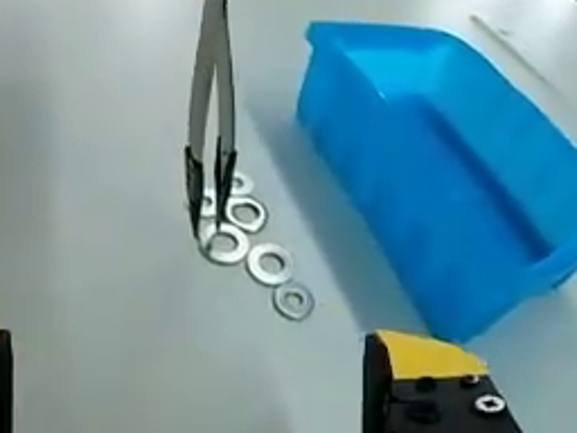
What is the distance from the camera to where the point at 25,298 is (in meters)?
0.15

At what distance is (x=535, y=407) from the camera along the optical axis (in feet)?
0.58

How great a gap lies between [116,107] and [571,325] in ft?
0.86

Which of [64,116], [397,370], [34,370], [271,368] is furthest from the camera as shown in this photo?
[64,116]

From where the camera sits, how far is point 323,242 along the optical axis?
0.21 metres

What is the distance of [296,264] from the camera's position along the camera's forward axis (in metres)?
0.20

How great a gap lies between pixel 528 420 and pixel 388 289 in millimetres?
89

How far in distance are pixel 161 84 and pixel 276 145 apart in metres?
0.07

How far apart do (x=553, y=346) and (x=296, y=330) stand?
5.20 inches

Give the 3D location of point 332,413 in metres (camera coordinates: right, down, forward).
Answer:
(0.018, 0.069, 0.156)

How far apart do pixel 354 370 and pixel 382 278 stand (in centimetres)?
4.7

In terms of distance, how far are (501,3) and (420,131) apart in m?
0.44

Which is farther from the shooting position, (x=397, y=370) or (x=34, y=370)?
(x=34, y=370)

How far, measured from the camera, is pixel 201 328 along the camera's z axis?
16.4 cm

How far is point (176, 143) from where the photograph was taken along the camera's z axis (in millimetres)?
221

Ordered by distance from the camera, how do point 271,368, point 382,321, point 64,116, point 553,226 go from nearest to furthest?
1. point 271,368
2. point 382,321
3. point 64,116
4. point 553,226

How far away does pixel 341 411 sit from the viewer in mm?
158

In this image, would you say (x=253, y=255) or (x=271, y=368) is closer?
(x=271, y=368)

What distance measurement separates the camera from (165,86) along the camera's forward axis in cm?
24.7

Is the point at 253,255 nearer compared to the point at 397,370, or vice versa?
the point at 397,370

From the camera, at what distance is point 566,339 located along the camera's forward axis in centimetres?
20.7

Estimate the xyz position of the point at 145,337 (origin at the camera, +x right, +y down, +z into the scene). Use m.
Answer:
(-0.047, 0.042, 0.154)

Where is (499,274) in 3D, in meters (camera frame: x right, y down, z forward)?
(0.074, 0.022, 0.154)
